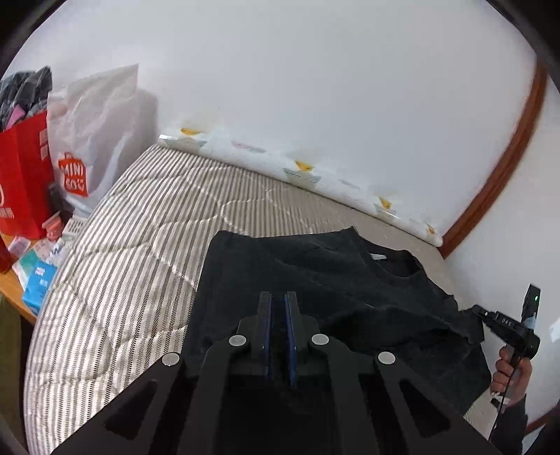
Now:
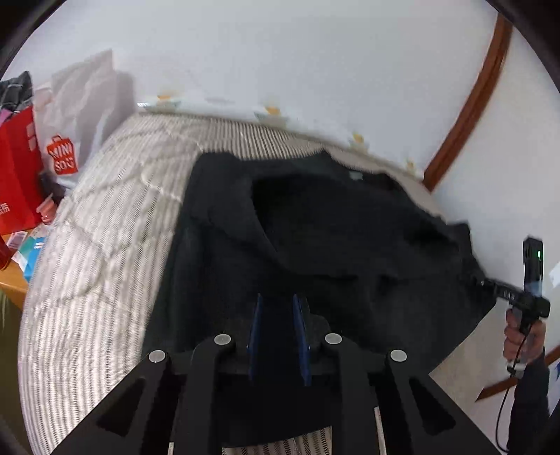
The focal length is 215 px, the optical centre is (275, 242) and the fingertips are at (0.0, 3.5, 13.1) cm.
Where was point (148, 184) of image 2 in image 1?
[159, 256]
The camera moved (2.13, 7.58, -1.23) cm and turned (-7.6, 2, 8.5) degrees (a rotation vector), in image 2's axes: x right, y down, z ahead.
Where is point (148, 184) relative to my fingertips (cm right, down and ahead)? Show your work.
Match in image 1: (159, 256)
Lens distortion: too large to triangulate
Estimated depth: about 21.7 cm
Right of the camera: about -15.1 cm
Down from the camera: about -6.8 cm
Offset = (right, down, depth) - fingertips = (-15.1, -6.8, 21.7) - (0.0, 3.5, 13.1) = (-15.1, -10.3, 8.6) cm
Between the fingers? no
